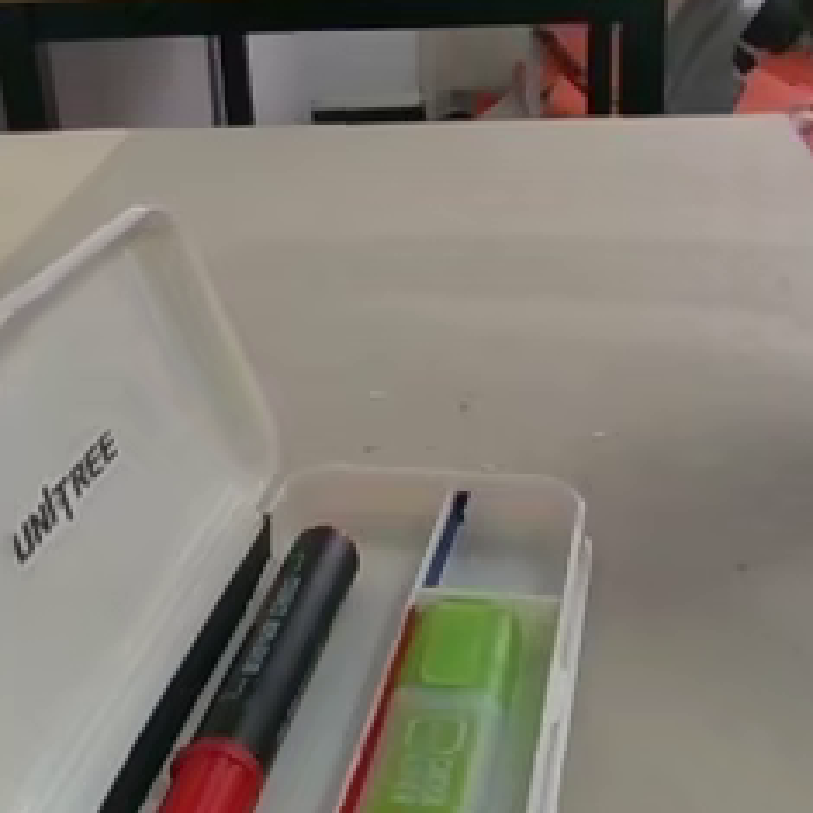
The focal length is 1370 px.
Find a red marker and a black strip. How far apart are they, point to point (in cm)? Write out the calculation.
Red marker: at (219, 773), depth ≈ 26.0 cm
Black strip: at (157, 742), depth ≈ 27.5 cm
Offset in the image plane ≈ 1.4 cm
Depth offset = 27.5 - 26.0 = 1.5 cm
Distance = sqrt(offset in the image plane^2 + depth offset^2) = sqrt(1.4^2 + 1.5^2) = 2.1 cm
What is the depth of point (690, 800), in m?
0.261
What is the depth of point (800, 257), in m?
0.551
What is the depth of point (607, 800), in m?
0.264
